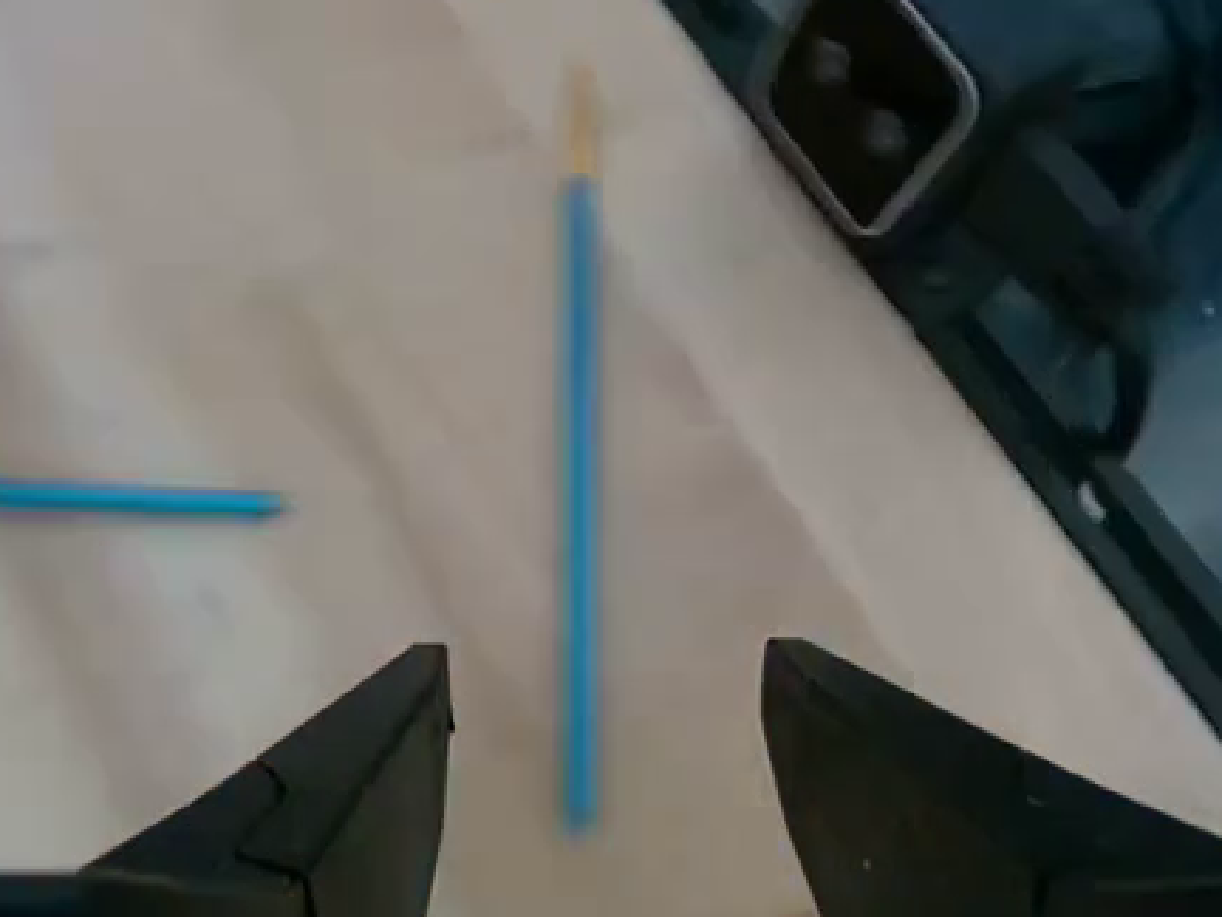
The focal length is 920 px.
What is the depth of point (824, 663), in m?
0.10
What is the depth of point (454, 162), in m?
0.21
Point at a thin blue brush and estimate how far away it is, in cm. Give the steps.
Pixel: (584, 162)
Opposite edges: (582, 69), (582, 833)
Span in the image = 833 − 69 = 764 px
Real span ≈ 17.1 cm
Distance = focal length × real span / span in the image = 920 × 17.1 / 764 = 20.6 cm
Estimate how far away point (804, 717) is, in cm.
9.2
